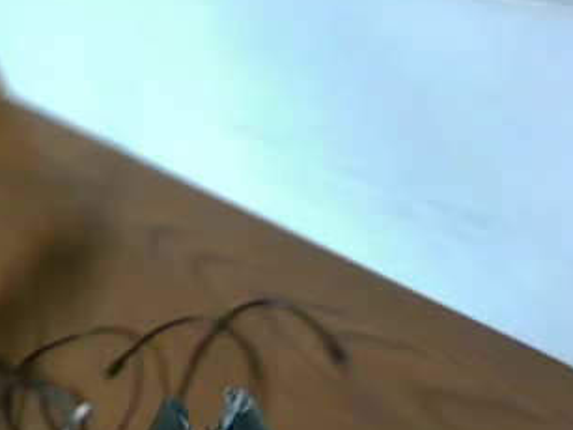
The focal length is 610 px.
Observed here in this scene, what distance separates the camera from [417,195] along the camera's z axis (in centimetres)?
59.6

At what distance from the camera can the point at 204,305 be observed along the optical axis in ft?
2.343

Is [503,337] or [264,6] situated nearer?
[264,6]

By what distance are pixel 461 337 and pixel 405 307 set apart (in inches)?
2.56

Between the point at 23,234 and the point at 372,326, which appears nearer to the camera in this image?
the point at 372,326

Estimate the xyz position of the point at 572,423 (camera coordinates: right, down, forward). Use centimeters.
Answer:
(25.6, 18.9, 58.3)

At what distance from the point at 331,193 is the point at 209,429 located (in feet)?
0.921

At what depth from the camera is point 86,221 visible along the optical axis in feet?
2.757

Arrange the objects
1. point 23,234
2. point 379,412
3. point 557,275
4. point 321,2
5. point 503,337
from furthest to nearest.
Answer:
point 23,234, point 503,337, point 379,412, point 557,275, point 321,2

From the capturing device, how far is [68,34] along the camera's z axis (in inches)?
32.10

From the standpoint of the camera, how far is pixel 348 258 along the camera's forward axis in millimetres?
741

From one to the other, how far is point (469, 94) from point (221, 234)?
39.4 centimetres

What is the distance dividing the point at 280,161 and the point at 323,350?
0.703 ft

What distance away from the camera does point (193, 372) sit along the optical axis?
2.138 ft

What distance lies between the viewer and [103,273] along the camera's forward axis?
767mm

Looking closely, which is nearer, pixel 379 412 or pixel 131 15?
pixel 379 412

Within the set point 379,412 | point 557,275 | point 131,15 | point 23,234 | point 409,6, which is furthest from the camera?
point 23,234

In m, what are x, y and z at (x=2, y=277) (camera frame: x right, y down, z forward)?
(-0.387, 0.085, 0.779)

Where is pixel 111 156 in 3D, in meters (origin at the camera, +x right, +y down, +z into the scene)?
(-0.279, -0.094, 0.939)

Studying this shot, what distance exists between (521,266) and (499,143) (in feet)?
0.425

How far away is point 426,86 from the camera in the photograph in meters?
0.511

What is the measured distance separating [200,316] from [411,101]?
342mm

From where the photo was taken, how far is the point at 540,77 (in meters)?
0.450
